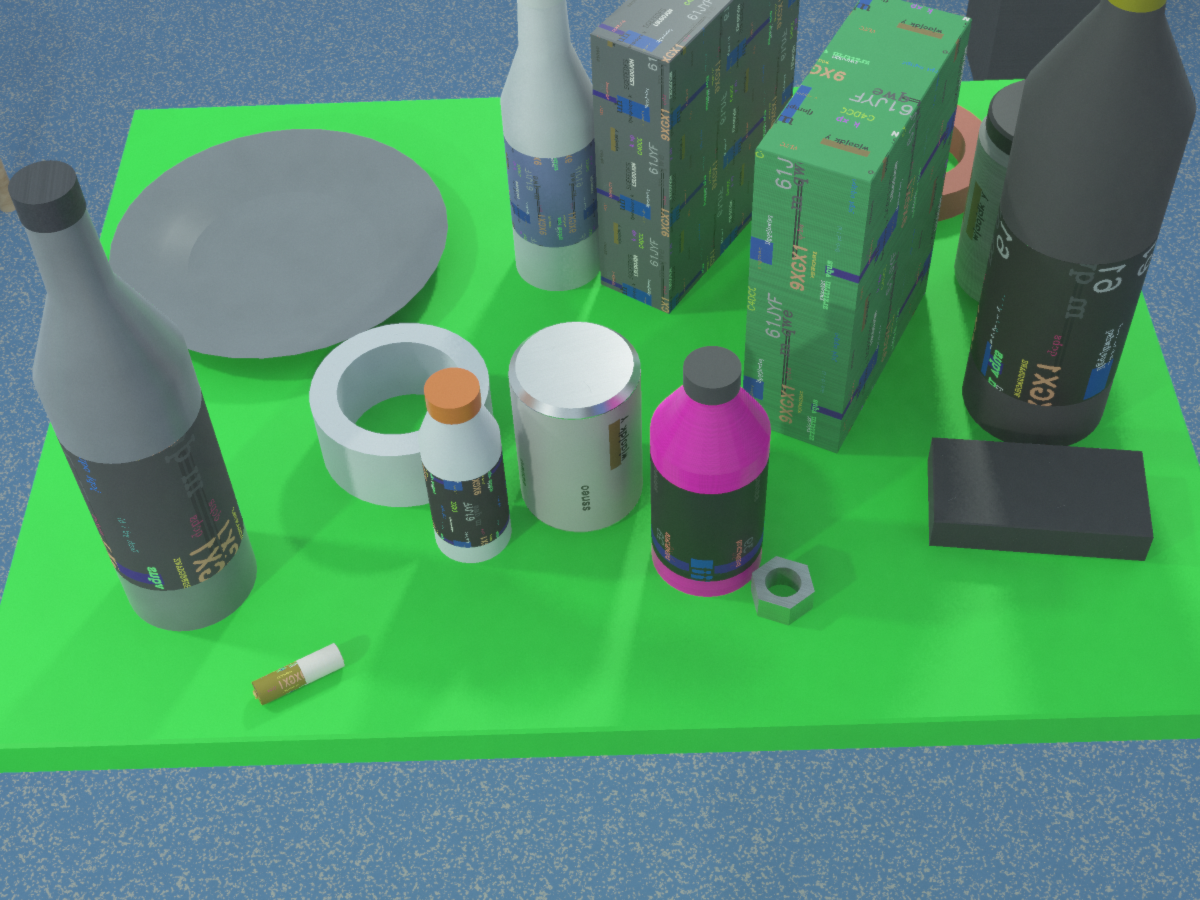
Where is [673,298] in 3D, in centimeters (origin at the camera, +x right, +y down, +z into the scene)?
(4.9, -10.0, 107.7)

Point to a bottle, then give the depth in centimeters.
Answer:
[131, 419], 79.5 centimeters

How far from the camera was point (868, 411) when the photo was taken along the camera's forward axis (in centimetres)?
102.1

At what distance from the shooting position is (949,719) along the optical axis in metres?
0.878

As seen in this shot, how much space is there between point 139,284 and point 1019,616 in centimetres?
61.1

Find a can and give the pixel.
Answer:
[578,425]

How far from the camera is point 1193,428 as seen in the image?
2113 millimetres

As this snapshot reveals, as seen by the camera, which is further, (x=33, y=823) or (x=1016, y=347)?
(x=33, y=823)

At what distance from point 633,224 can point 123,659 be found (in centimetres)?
41.1

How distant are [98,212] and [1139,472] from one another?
1.886m

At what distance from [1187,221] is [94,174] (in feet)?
5.411

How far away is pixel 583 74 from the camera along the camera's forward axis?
3.271ft

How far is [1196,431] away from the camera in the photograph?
2.110 m

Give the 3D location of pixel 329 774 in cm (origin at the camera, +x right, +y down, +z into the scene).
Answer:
(-30.4, 36.5, 182.5)

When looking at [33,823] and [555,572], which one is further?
[33,823]

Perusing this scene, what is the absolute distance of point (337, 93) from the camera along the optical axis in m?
2.627

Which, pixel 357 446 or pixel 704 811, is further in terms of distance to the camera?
pixel 704 811

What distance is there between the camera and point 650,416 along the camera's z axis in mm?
1024

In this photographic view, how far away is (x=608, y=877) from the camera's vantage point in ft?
5.689
